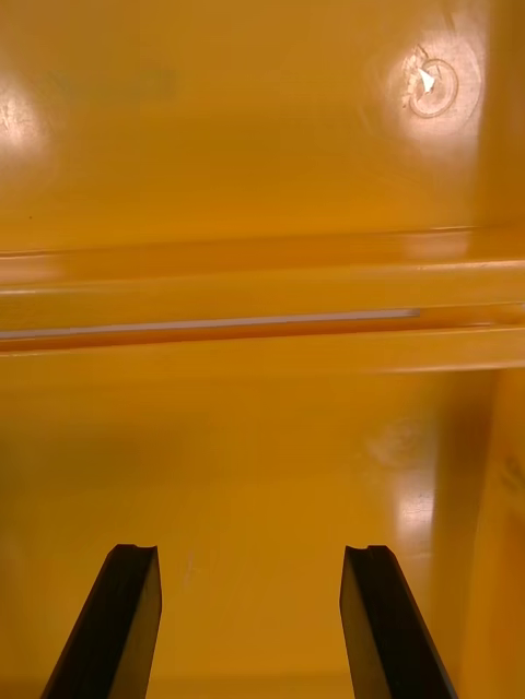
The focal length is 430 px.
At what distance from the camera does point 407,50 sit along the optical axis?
16.8 centimetres

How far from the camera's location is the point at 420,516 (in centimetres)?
23.9

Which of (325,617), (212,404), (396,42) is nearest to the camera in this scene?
(396,42)

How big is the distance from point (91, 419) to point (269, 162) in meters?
0.150

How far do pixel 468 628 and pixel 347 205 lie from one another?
10.32 inches

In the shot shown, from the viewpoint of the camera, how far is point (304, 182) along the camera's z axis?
0.184 meters

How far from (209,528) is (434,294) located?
17.7 cm

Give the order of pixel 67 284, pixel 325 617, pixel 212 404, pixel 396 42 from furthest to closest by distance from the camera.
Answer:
pixel 325 617 > pixel 212 404 > pixel 396 42 > pixel 67 284

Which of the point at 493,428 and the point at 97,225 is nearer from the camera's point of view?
the point at 97,225

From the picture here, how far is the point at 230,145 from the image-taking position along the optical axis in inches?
7.06

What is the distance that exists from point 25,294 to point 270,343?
0.259 ft

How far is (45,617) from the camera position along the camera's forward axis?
26.1cm

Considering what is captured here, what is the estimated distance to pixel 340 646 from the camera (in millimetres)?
269

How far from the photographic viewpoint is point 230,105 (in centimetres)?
17.4

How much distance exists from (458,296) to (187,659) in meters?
0.276

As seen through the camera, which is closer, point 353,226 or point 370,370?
point 370,370

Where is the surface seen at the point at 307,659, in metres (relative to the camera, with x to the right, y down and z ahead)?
(0.035, 0.198, 0.273)

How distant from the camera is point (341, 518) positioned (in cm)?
23.8

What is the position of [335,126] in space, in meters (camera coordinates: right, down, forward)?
(0.034, -0.092, 0.177)

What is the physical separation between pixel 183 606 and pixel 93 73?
28.0 centimetres

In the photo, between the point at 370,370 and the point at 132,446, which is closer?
the point at 370,370

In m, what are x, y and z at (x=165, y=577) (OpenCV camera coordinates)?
(-0.051, 0.133, 0.250)

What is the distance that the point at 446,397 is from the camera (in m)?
0.216
